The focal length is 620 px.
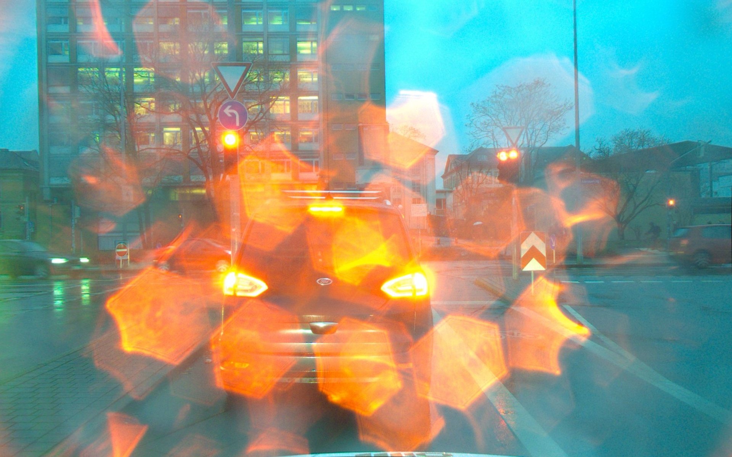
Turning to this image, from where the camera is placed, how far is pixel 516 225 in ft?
41.1

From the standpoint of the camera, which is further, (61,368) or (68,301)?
(68,301)

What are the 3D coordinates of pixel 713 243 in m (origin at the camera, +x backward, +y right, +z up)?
(-20.76, 11.54, -0.59)

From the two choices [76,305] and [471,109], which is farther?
[76,305]

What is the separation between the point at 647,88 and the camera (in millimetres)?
11752

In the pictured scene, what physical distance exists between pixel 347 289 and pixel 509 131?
11759 mm

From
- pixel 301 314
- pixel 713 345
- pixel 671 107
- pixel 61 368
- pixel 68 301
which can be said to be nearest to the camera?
pixel 301 314

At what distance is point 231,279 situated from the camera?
15.8 ft

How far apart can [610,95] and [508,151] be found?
2.18 meters

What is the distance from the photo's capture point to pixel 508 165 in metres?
12.5

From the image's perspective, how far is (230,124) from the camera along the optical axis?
12.5m

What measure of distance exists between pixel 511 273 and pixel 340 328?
8.47m

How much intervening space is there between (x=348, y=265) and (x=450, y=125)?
11.6 metres

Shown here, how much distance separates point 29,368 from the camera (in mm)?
6674

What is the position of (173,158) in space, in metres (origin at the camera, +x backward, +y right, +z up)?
(-12.31, -3.97, 1.25)

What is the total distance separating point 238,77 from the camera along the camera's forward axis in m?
12.5

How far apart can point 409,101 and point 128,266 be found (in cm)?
1823

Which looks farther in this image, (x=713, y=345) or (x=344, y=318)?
(x=713, y=345)

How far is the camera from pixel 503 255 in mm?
12593

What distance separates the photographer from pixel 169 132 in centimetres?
1228

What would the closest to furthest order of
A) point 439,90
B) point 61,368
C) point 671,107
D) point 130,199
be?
1. point 61,368
2. point 671,107
3. point 439,90
4. point 130,199

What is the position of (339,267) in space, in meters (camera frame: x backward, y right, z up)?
(-4.74, -0.25, -0.31)

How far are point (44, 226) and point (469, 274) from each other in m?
63.4
